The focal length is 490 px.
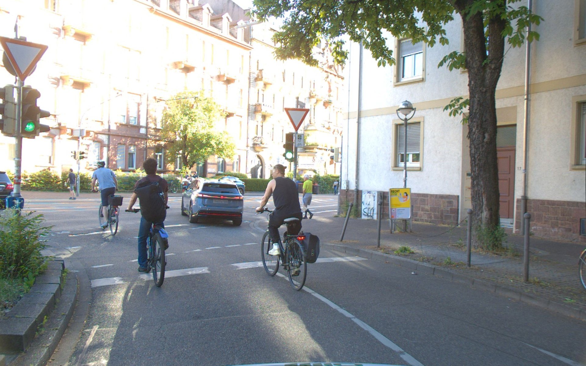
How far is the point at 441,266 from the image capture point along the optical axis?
9.04 metres

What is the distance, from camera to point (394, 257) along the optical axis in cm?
1027

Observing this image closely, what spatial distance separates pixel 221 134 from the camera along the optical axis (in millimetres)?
45476

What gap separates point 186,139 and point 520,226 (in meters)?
34.3

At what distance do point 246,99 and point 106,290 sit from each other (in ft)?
168

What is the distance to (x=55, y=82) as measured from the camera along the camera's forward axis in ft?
121

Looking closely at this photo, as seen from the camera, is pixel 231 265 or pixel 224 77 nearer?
pixel 231 265

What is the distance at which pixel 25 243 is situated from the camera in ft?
21.9

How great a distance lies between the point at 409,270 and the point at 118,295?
5.11 metres

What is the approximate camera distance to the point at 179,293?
6.74 metres

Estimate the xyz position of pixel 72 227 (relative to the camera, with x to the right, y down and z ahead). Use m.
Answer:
(-6.46, 1.30, 14.13)

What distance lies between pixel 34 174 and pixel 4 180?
17.4m

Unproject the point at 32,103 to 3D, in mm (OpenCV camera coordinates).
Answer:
(-19220, -5309, 35661)

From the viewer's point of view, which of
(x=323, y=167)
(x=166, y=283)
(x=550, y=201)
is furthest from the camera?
(x=323, y=167)

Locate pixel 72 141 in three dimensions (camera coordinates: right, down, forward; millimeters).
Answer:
(-17727, -2874, 38711)

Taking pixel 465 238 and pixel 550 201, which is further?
pixel 550 201

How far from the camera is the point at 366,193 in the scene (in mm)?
18923

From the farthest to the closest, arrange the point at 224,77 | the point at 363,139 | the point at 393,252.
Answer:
the point at 224,77
the point at 363,139
the point at 393,252

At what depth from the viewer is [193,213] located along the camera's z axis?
55.1 feet

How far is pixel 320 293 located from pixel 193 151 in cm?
3758

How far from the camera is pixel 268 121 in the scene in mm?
59616

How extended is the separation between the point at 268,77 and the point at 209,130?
19937 mm
